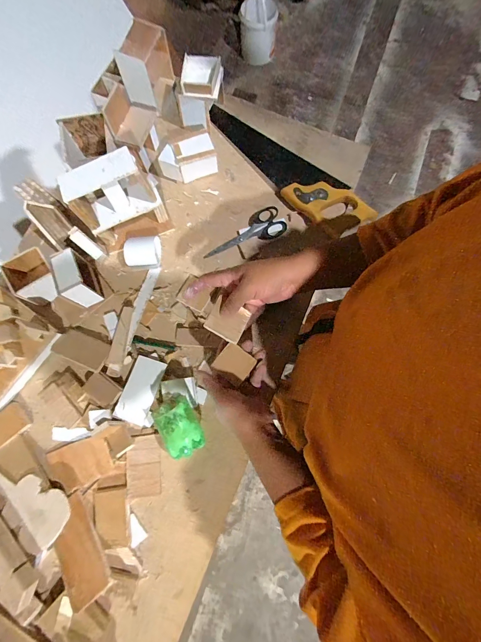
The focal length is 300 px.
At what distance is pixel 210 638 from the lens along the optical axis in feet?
3.71

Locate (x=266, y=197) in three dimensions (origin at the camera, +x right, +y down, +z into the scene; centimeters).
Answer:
(4.9, -23.4, 56.6)

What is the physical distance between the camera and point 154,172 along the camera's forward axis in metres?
0.59

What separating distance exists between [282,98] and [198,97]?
5.206 feet

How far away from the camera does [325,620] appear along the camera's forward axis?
30.8 cm

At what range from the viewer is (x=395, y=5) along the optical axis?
6.136 ft

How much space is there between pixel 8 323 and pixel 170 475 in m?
0.36

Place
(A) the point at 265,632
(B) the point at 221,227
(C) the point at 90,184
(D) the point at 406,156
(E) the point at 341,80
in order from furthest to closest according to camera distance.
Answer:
(E) the point at 341,80, (D) the point at 406,156, (A) the point at 265,632, (B) the point at 221,227, (C) the point at 90,184

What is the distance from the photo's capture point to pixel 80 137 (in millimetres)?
542

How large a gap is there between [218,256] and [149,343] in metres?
0.20

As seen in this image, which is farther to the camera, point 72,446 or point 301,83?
point 301,83

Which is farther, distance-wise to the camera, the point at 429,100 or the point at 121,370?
the point at 429,100

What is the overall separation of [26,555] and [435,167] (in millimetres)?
2056

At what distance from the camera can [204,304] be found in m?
0.52

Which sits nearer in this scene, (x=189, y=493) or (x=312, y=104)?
(x=189, y=493)

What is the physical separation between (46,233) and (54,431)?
0.33 metres

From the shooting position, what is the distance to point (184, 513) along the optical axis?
0.45 metres

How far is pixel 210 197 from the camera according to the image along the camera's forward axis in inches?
22.39

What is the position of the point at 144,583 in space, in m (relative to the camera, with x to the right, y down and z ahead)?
(-0.139, 0.379, 0.430)

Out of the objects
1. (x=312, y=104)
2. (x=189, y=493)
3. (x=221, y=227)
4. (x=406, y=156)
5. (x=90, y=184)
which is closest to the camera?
(x=90, y=184)

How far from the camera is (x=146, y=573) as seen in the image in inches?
17.07

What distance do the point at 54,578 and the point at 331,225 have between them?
2.354 feet

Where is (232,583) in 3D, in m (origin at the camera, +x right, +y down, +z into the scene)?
(-0.033, 1.027, 1.162)
